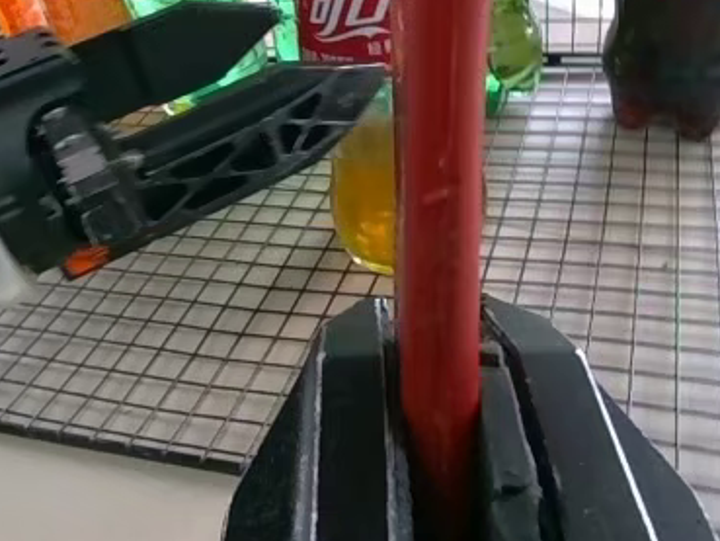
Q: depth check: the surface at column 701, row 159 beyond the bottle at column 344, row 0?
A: yep
